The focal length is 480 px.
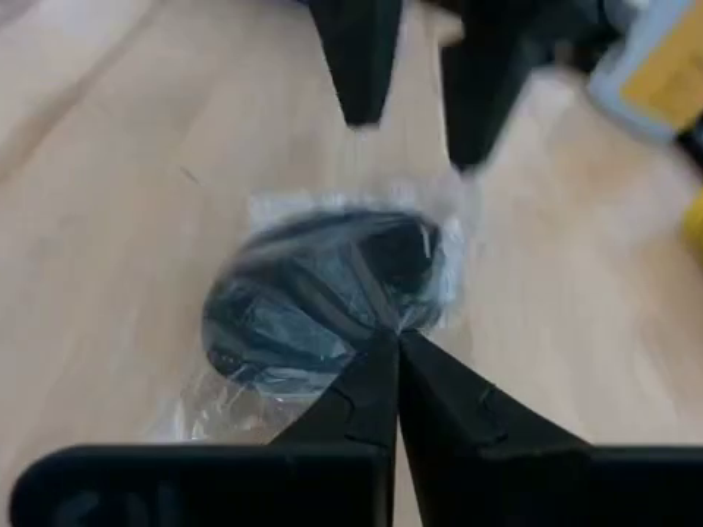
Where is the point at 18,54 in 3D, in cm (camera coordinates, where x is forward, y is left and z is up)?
(21.4, 15.1, 9.5)

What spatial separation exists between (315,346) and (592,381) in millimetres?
149

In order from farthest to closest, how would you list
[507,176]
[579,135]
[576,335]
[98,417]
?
[579,135], [507,176], [576,335], [98,417]

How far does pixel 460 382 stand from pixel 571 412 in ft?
0.497

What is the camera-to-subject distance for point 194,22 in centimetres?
29.5

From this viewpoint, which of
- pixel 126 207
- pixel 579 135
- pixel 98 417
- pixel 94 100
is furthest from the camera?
pixel 579 135

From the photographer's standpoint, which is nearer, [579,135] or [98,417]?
[98,417]

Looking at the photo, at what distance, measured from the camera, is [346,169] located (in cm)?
25.3

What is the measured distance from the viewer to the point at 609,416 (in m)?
0.208

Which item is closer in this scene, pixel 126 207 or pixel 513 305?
pixel 126 207

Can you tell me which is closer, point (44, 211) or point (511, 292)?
point (44, 211)

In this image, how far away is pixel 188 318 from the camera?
0.161m

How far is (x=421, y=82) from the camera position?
36.6cm

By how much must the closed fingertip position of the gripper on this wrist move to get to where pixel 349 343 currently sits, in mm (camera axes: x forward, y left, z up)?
(27, 10, -3)

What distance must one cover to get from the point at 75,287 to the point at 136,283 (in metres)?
0.019

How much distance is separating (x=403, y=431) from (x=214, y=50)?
0.864 feet

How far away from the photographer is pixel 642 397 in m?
0.224

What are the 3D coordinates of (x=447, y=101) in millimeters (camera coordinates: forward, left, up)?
(183, -36, 62)

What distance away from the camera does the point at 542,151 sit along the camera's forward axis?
0.368m

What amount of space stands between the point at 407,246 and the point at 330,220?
28 millimetres

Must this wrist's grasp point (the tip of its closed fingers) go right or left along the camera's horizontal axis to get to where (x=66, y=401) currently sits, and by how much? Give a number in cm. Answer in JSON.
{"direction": "left", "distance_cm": 8.7}

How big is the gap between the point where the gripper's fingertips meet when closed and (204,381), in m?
0.070

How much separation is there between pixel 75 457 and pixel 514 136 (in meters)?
0.378

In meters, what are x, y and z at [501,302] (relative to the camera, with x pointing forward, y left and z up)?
(0.230, -0.072, -0.019)

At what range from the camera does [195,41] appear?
0.918 feet

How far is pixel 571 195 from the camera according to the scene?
336mm

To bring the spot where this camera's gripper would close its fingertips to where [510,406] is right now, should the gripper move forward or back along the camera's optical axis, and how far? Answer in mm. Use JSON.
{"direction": "back", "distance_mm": 40}
